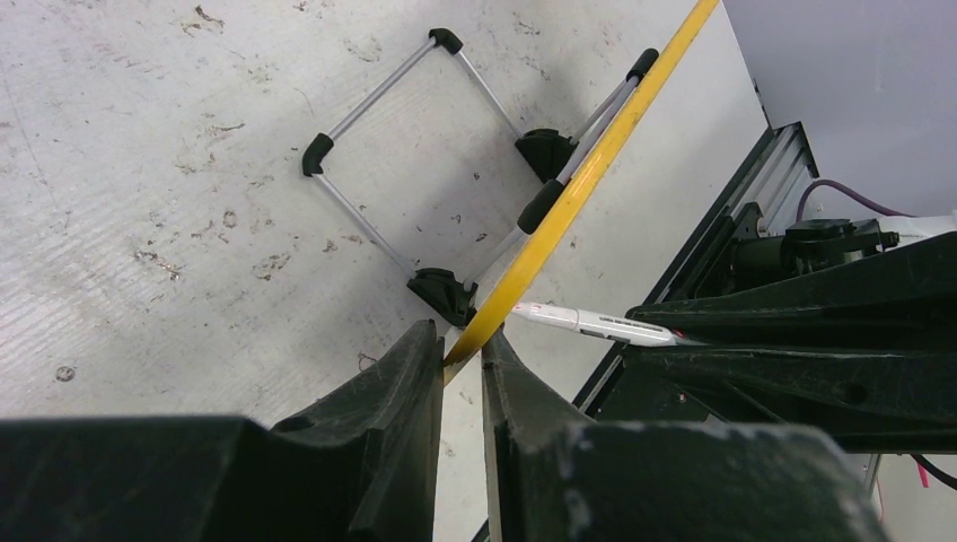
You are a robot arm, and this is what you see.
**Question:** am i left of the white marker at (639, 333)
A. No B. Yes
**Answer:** B.

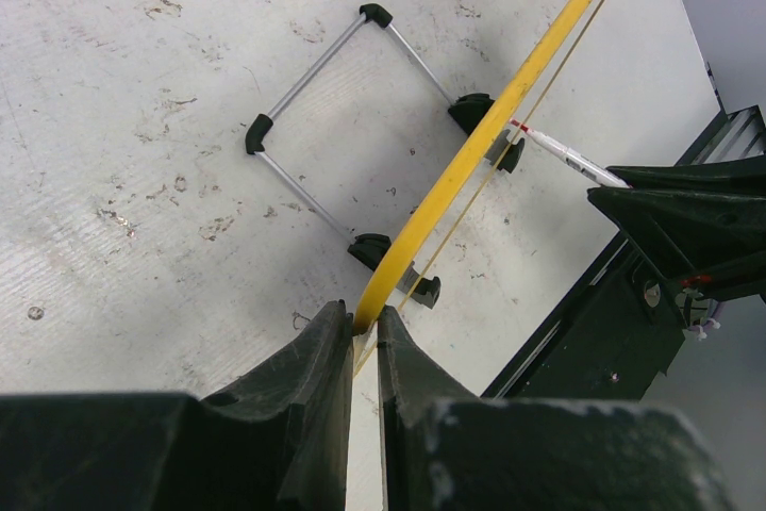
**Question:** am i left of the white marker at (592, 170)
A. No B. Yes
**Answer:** B.

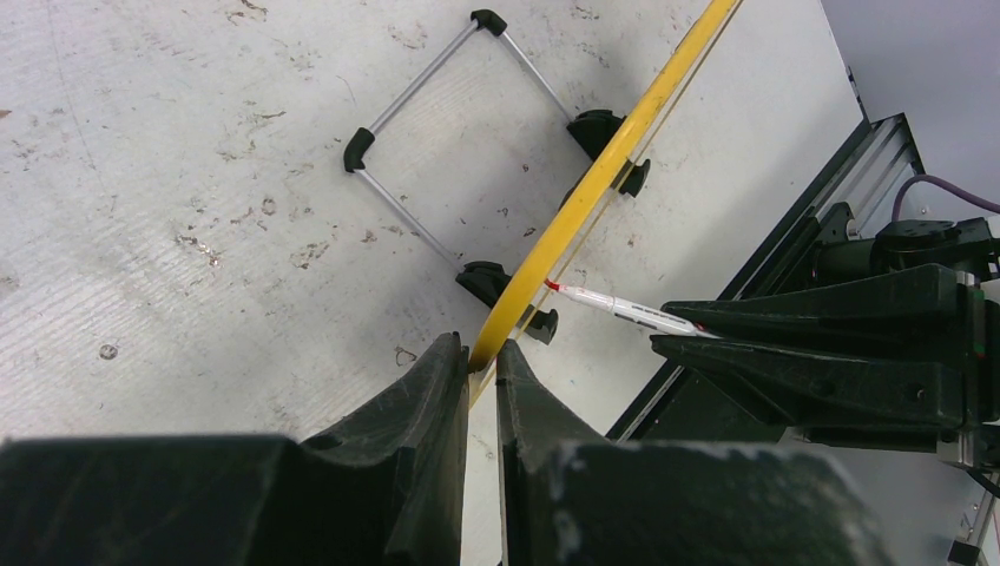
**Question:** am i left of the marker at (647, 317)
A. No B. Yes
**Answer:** B.

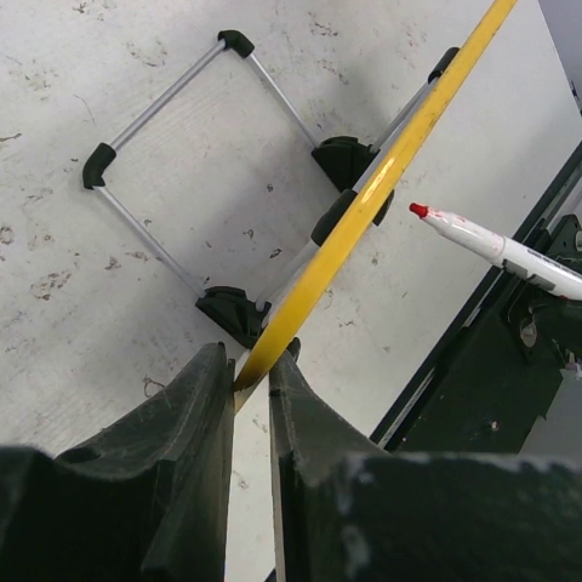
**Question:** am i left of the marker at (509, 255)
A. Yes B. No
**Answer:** A.

